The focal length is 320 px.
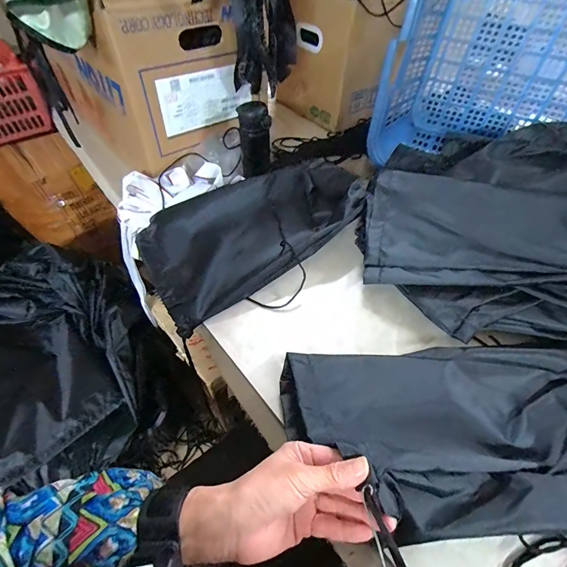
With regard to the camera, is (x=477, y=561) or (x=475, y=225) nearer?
(x=477, y=561)

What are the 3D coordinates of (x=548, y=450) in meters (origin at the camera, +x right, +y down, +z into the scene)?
(0.292, 0.184, 0.352)

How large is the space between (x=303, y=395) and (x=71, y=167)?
1065 mm

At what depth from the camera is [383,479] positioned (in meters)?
0.256

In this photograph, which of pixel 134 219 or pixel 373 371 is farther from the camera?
pixel 134 219

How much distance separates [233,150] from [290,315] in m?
0.420

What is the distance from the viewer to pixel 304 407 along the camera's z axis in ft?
1.210

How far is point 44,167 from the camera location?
3.155ft

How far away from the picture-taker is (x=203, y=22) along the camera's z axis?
1.750 feet

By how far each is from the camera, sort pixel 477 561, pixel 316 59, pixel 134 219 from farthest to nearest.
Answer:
pixel 316 59 > pixel 134 219 > pixel 477 561

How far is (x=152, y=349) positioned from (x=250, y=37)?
69.2 centimetres

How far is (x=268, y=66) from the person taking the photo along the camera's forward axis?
62.9 centimetres

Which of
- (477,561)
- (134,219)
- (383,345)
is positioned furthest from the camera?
(134,219)

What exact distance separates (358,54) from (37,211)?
1.088 metres

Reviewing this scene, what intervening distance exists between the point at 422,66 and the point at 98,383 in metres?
1.088

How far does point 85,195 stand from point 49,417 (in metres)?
0.702

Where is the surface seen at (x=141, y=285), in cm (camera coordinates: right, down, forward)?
(-32.3, 0.5, 72.7)

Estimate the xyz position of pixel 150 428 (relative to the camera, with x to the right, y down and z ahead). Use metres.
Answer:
(-0.310, 0.338, 0.746)

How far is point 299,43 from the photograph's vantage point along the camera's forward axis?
0.802 m

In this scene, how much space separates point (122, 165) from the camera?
2.427ft

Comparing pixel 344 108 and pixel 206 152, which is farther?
pixel 344 108

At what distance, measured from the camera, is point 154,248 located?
54.9 centimetres

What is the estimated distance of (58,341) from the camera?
81.3 cm
